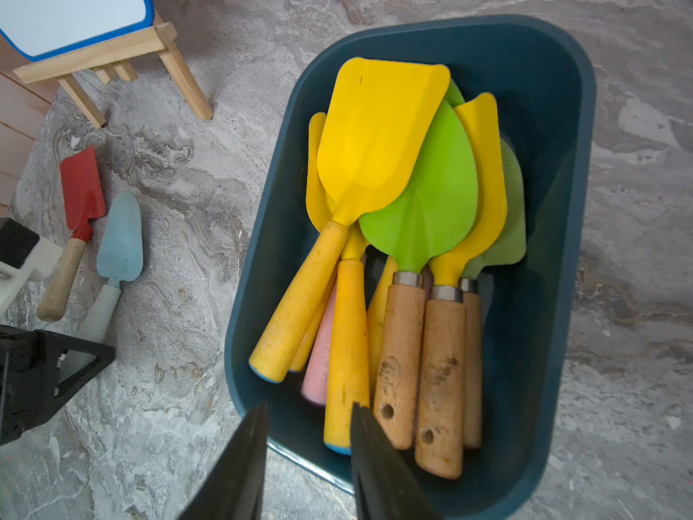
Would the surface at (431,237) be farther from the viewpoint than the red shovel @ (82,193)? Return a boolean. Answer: False
